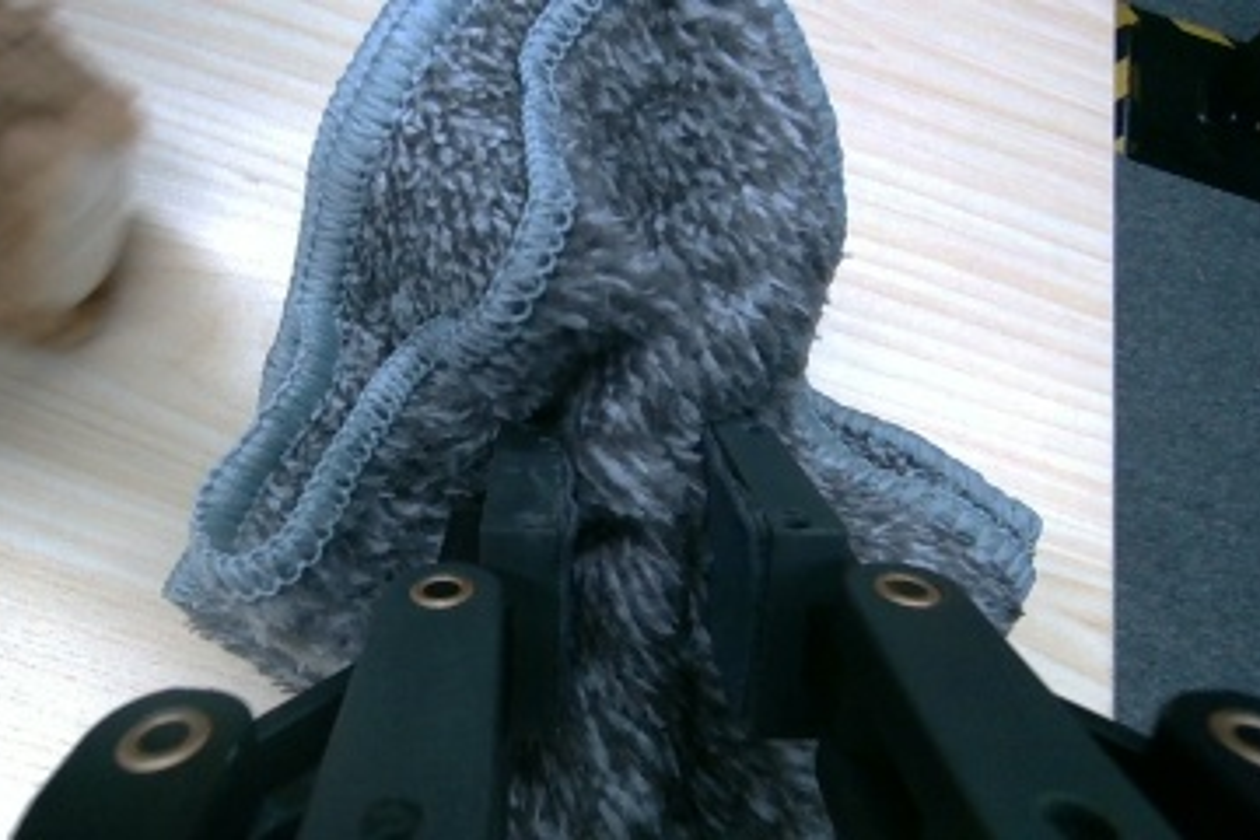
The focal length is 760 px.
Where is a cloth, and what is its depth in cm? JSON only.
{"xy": [610, 264], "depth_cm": 9.1}
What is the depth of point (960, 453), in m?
0.202
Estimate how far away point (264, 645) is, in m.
0.114
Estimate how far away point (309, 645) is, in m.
0.104
